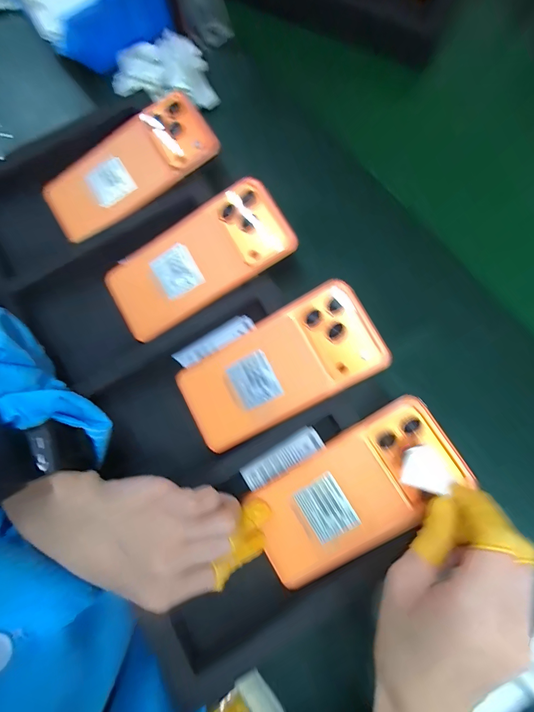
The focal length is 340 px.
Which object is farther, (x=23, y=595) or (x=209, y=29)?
(x=209, y=29)

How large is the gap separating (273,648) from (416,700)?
0.106 m

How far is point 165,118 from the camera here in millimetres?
308

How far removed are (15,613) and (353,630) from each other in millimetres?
223

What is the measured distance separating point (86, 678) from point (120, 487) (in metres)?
0.105

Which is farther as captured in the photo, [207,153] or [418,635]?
[207,153]

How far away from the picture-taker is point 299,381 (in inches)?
10.71

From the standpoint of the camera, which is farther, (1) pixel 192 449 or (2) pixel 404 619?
(1) pixel 192 449

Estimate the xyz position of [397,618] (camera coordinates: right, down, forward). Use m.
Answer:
(0.076, 0.153, 0.198)

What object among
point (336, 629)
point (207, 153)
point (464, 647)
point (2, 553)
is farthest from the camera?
point (207, 153)

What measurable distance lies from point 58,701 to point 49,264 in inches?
12.06

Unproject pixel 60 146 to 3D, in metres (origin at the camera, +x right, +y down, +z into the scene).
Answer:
(-0.197, -0.199, 0.323)

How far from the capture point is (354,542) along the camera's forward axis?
0.257 meters

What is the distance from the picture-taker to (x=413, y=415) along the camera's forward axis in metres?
0.249

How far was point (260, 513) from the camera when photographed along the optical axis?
10.26 inches

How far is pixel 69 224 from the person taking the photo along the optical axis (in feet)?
1.007

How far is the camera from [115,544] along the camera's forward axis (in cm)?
20.8

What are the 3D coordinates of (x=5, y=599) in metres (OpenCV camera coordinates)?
(-0.152, 0.142, 0.198)

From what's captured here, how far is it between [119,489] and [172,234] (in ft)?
0.703

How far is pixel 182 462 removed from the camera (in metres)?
0.283

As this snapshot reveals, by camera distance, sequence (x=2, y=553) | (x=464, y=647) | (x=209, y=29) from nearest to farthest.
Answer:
(x=464, y=647) → (x=2, y=553) → (x=209, y=29)

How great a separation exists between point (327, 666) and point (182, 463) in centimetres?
18.7

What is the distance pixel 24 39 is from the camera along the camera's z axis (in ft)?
1.156
